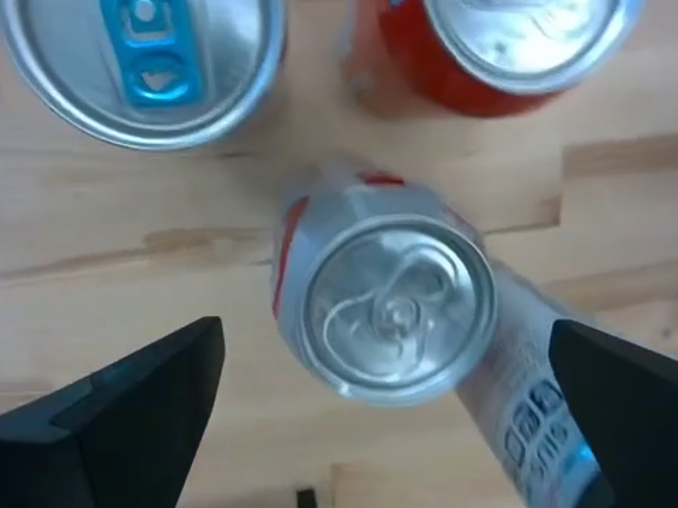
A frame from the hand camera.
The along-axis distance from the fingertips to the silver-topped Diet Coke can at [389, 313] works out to 1.0 centimeters.
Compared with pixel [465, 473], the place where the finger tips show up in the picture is higher.
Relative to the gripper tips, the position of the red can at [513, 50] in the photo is higher.
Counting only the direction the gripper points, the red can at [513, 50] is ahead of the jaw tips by 1.5 centimeters.
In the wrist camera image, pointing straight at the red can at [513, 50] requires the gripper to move up.
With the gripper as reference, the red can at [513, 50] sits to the right.
